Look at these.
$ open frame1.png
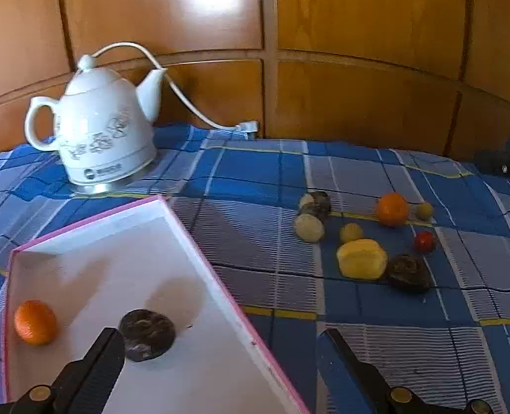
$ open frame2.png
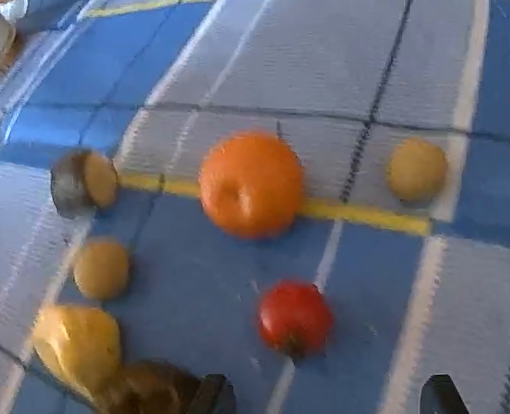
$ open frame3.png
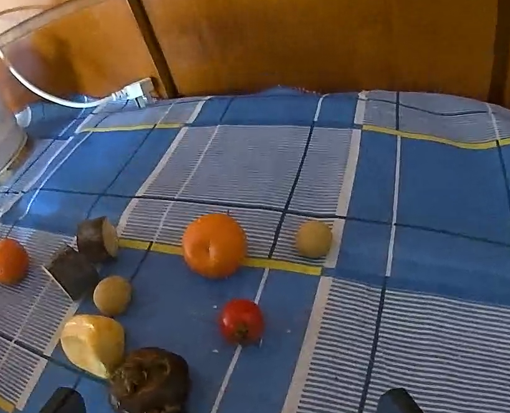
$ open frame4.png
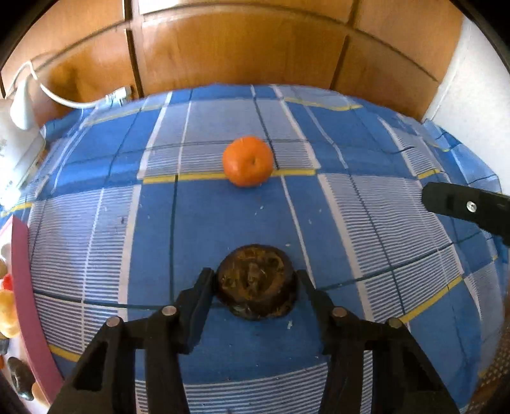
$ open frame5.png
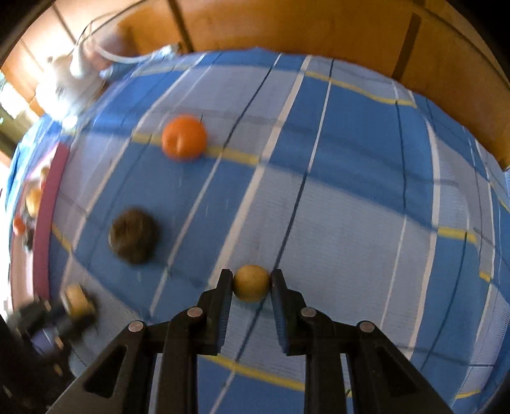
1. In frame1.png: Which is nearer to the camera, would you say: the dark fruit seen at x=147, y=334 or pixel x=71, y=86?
the dark fruit seen at x=147, y=334
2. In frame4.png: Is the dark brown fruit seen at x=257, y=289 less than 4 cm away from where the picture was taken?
no
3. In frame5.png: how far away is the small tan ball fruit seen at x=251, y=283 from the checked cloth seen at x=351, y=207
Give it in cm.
roughly 9.7 cm
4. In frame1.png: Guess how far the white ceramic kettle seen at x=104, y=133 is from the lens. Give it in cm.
roughly 36.3 cm
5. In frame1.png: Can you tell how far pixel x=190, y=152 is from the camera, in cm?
roughly 50.2 cm
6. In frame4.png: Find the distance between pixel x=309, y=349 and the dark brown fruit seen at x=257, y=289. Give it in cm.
roughly 5.8 cm
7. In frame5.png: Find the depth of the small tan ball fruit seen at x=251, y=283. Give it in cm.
roughly 10.8 cm
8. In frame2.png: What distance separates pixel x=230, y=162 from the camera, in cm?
roughly 17.7 cm
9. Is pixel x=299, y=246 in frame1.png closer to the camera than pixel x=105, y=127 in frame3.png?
yes
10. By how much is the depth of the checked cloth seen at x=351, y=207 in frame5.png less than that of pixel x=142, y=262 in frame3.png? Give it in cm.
13.3 cm
